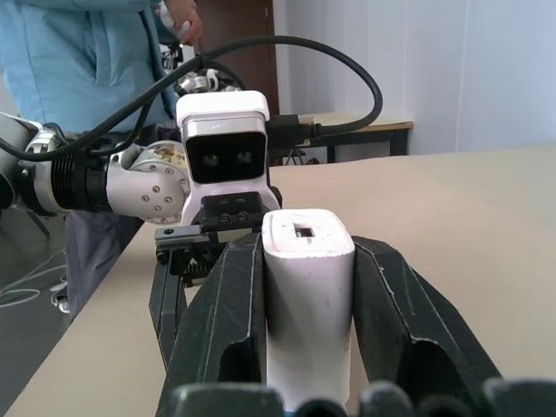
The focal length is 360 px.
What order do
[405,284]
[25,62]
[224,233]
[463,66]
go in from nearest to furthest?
[405,284]
[224,233]
[25,62]
[463,66]

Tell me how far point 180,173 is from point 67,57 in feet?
2.253

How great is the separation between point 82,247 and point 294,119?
2.681 ft

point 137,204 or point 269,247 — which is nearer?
point 269,247

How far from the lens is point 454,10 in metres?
0.950

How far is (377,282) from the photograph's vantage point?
73mm

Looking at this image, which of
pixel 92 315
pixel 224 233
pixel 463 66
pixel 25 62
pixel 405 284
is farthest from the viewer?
pixel 463 66

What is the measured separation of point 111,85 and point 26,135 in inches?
24.15

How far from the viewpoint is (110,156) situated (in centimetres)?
27.1

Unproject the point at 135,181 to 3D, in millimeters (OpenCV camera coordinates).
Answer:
(-108, -20, 270)

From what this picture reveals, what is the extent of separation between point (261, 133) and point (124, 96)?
0.764m

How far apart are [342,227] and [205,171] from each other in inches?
4.79

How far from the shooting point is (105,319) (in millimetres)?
255

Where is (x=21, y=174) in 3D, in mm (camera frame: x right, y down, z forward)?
(-187, -25, 258)

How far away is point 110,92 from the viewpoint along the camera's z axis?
0.809 metres

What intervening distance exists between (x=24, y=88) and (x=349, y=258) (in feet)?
3.038

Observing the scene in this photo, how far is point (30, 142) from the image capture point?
0.264m

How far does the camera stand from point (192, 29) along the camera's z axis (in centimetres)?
93.6

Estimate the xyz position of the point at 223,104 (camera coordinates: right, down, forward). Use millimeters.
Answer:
(-27, -51, 177)

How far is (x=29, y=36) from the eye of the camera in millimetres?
737

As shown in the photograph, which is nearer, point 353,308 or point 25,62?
point 353,308

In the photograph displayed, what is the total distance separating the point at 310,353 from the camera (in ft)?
0.299

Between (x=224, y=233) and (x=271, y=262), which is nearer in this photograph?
(x=271, y=262)
